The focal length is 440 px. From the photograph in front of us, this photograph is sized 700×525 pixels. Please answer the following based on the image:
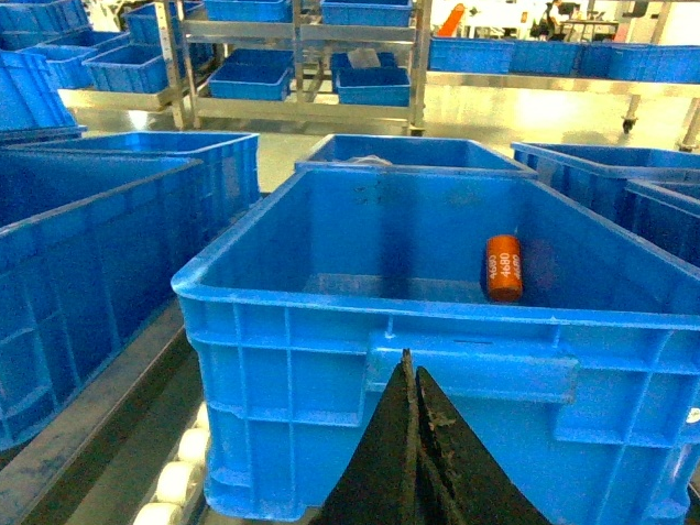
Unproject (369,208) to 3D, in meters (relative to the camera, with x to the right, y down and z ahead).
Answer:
(0.027, -0.076, 0.620)

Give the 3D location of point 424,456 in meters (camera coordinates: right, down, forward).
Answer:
(0.012, 0.032, 0.072)

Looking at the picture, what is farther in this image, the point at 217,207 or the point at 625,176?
the point at 217,207

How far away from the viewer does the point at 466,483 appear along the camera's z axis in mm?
63

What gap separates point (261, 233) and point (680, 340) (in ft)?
0.970

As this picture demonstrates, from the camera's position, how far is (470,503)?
0.060 meters

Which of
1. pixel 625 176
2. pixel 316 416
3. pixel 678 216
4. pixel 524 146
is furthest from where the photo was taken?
pixel 524 146

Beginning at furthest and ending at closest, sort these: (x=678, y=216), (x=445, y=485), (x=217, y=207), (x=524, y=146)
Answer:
1. (x=524, y=146)
2. (x=217, y=207)
3. (x=678, y=216)
4. (x=445, y=485)

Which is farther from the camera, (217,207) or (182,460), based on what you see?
(217,207)

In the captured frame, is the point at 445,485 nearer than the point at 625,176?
Yes

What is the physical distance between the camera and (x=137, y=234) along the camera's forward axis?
0.482m

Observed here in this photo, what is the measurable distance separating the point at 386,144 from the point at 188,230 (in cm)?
55.8

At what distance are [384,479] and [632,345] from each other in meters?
0.206

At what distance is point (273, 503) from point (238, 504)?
2.2 centimetres

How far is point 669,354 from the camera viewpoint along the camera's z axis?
216 millimetres

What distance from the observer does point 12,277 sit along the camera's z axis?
313 millimetres

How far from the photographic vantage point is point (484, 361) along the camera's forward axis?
0.211 meters

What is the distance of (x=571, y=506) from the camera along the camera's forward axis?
0.263 m

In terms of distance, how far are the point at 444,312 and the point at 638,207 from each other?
0.531 metres

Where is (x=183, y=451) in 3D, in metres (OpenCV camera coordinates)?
(-0.131, 0.149, 0.343)

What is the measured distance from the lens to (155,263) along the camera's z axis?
1.736 ft

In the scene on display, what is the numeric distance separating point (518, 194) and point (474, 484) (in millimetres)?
592

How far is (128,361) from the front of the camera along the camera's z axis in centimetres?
41.0
